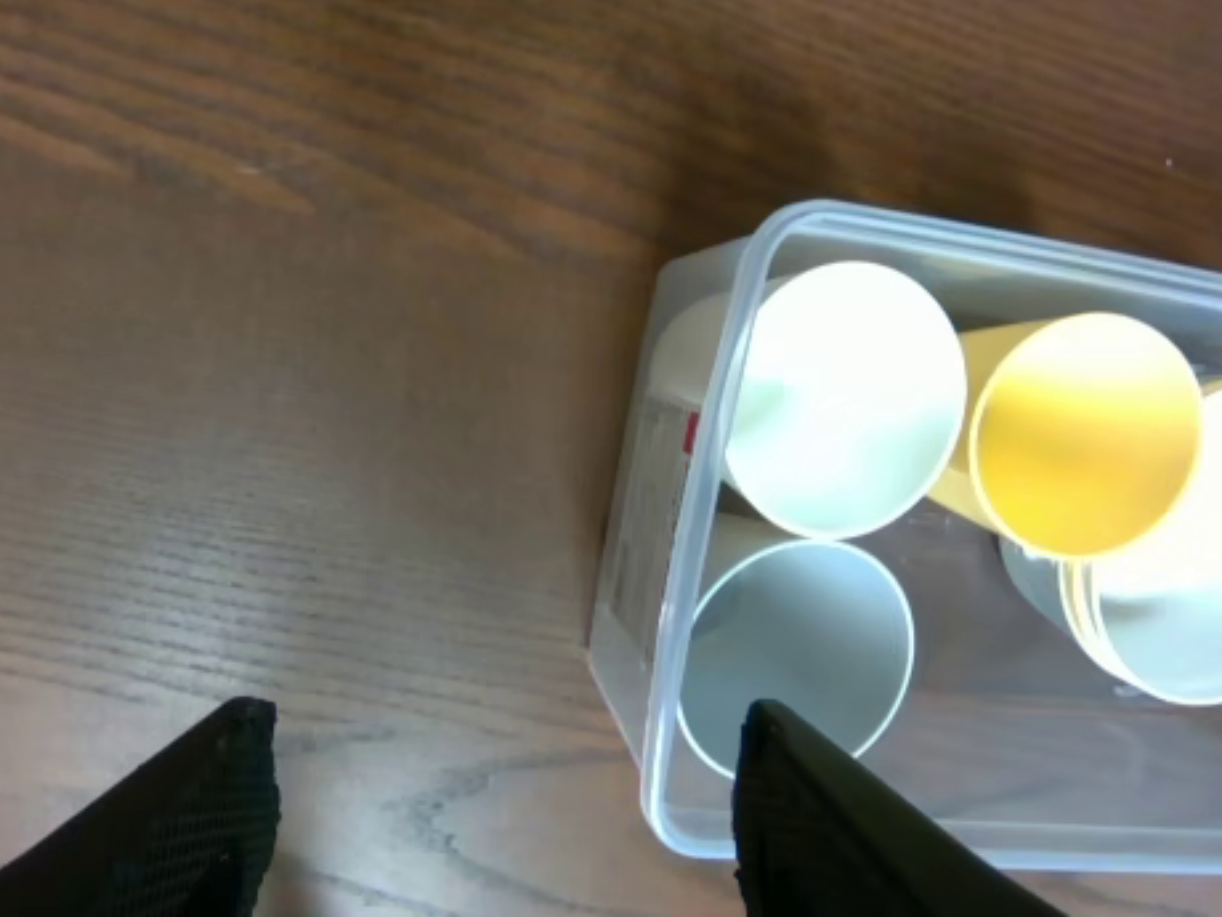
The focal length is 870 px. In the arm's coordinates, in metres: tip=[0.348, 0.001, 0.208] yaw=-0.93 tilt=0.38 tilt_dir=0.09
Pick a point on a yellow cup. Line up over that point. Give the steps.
Yellow cup: at (1066, 474)
Where the gripper would land: (366, 450)
Error right in the image ≈ 0.222 m
Error up in the image ≈ -0.001 m
Image right, in the arm's axes = (cos(yaw), sin(yaw)) = (cos(-0.93), sin(-0.93)) = (0.598, -0.802)
Image up, in the arm's axes = (-sin(yaw), cos(yaw)) = (0.802, 0.598)
Move = error right · image right + error up · image up = 0.222 · (0.598, -0.802) + (-0.001) · (0.802, 0.598) = (0.132, -0.179) m
New position = tip + move = (0.348, 0.001) + (0.132, -0.179) = (0.480, -0.178) m
Length of the move = √(0.132² + (-0.179)²) = 0.222 m
Already lined up (within 0.02 m)? 0.222 ≥ 0.02, so no
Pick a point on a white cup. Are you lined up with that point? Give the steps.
White cup: at (800, 623)
Where the gripper would land: (366, 450)
Error right in the image ≈ 0.145 m
Error up in the image ≈ -0.055 m
Image right, in the arm's axes = (cos(yaw), sin(yaw)) = (cos(-0.93), sin(-0.93)) = (0.598, -0.802)
Image up, in the arm's axes = (-sin(yaw), cos(yaw)) = (0.802, 0.598)
Move = error right · image right + error up · image up = 0.145 · (0.598, -0.802) + (-0.055) · (0.802, 0.598) = (0.043, -0.149) m
New position = tip + move = (0.348, 0.001) + (0.043, -0.149) = (0.391, -0.148) m
Length of the move = √(0.043² + (-0.149)²) = 0.155 m
Lined up (within 0.02 m)? 0.155 ≥ 0.02, so no
